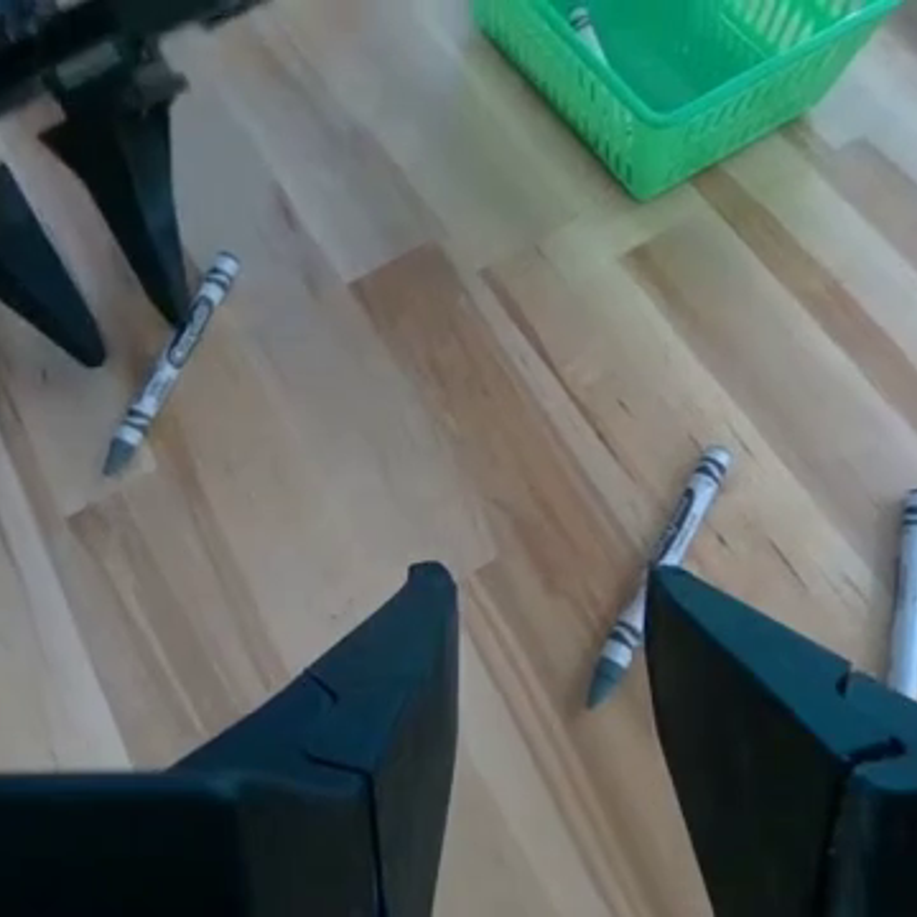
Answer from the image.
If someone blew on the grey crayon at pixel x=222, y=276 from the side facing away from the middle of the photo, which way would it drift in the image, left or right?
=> Right.
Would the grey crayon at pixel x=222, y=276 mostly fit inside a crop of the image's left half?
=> Yes.
